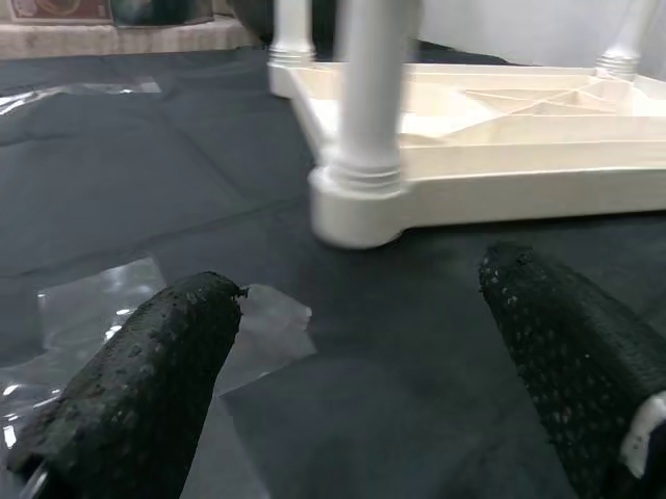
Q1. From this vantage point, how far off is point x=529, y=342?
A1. 8.1 centimetres

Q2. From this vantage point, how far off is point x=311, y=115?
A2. 33.5 centimetres

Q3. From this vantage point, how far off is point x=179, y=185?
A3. 27.2 centimetres

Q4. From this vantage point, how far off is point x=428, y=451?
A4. 13.4 centimetres

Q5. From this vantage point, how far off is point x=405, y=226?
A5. 23.5 centimetres

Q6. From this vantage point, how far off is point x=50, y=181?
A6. 26.5 centimetres

